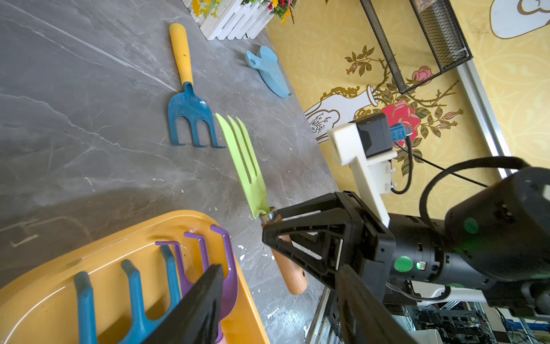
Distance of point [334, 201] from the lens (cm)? About 19.9 cm.
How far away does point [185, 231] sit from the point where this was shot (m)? About 0.209 m.
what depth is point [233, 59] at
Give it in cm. About 44.1 cm.
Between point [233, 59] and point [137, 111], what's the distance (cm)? About 26.8 cm.
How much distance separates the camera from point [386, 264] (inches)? About 5.5 in.
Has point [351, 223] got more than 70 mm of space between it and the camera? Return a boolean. True
